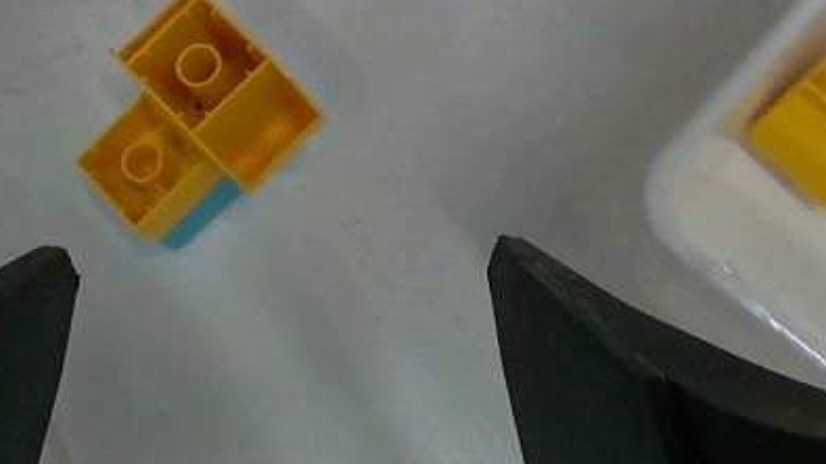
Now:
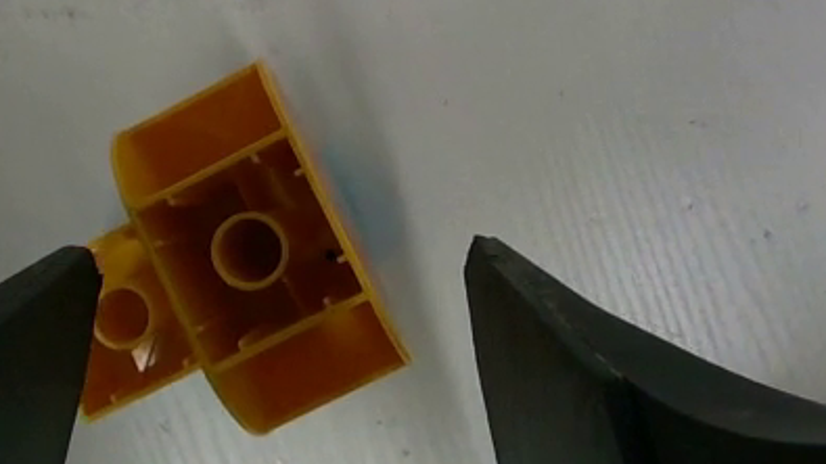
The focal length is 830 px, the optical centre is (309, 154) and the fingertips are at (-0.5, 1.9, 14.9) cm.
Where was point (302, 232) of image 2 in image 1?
[223, 42]
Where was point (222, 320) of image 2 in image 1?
[194, 109]
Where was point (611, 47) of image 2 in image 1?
out of view
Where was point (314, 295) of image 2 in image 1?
[240, 73]
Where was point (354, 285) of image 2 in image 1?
[260, 57]
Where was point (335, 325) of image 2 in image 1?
[257, 78]
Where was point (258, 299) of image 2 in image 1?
[210, 88]
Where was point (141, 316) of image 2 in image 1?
[153, 155]
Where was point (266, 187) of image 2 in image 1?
[197, 27]
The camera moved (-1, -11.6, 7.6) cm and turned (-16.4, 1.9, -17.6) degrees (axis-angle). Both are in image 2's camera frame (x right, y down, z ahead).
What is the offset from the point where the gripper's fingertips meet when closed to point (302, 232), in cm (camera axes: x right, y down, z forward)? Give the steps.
Same point in image 1: (223, 42)
Lens distortion: small
With the camera's turn undone = (223, 42) rotated by (16.4, -1.9, 17.6) degrees = (267, -242)
Disparity in y = -242 − 232 = -474 px
Pixels from centre = -242 − 154 = -396 px
Depth = (focal length × move down − pixels from centre × move ahead) / disparity = (830 × (-11.6) − (-396) × 7.6) / (-474) = (-9628 − (-3009.6)) / (-474) = -6618.4 / (-474) = 14.0 cm
Right of the camera = (x − centre x) × depth / focal length = (302 − 309) × 14.0 / 830 = -0.1 cm
Down from the camera = (y − centre y) × depth / focal length = (232 − 154) × 14.0 / 830 = 1.3 cm
From the fingertips = (right, down, depth) − fingertips = (-0.1, 1.3, 14.0) − (-0.5, 1.9, 14.9) = (0.4, -0.6, -0.9) cm
Is that point where the fingertips would close? maybe
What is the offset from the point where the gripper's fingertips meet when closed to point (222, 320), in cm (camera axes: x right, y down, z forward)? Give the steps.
Same point in image 1: (194, 109)
Lens distortion: small
With the camera's turn undone = (194, 109) rotated by (16.4, -1.9, 17.6) degrees = (216, -178)
Disparity in y = -178 − 320 = -498 px
Pixels from centre = -178 − 154 = -332 px
Depth = (focal length × move down − pixels from centre × move ahead) / disparity = (830 × (-11.6) − (-332) × 7.6) / (-498) = (-9628 − (-2523.2)) / (-498) = -7104.8 / (-498) = 14.3 cm
Right of the camera = (x − centre x) × depth / focal length = (222 − 309) × 14.3 / 830 = -1.5 cm
Down from the camera = (y − centre y) × depth / focal length = (320 − 154) × 14.3 / 830 = 2.9 cm
From the fingertips = (right, down, depth) − fingertips = (-1.5, 2.9, 14.3) − (-0.5, 1.9, 14.9) = (-1.0, 1.0, -0.6) cm
Is that point where the fingertips would close? yes
